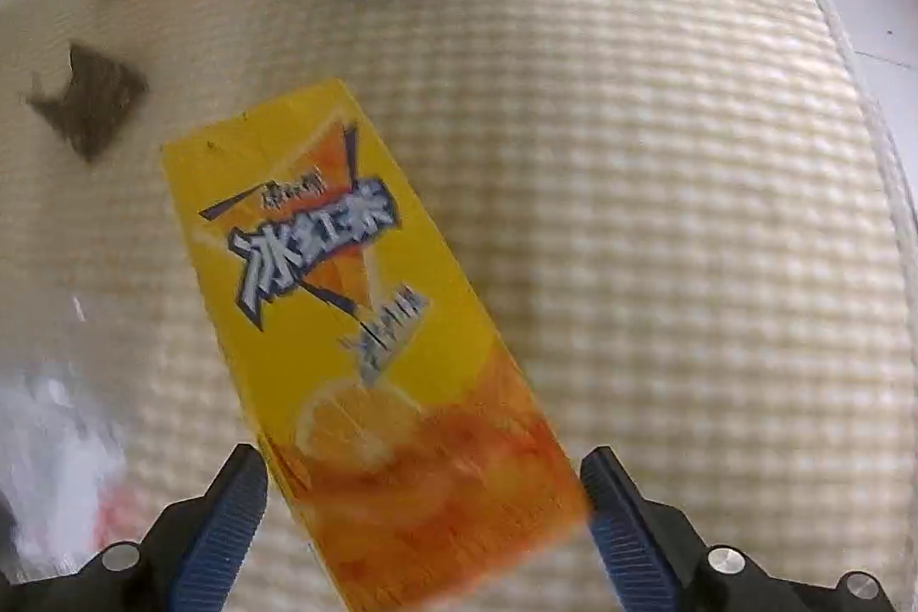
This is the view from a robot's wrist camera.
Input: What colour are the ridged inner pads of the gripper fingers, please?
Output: The ridged inner pads of the gripper fingers are blue.
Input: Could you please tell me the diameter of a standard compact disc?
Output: A standard compact disc is 12 centimetres in diameter.
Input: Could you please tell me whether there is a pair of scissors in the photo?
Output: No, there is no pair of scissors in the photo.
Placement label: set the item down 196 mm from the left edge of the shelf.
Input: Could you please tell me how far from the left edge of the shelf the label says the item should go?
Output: The label says the item should go 196 mm from the left edge of the shelf.
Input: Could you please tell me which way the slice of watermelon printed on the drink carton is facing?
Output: The fruit printed on the carton is actually a citrus slice, not watermelon.
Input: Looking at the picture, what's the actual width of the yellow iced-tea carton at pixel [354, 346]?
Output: 5.5 cm
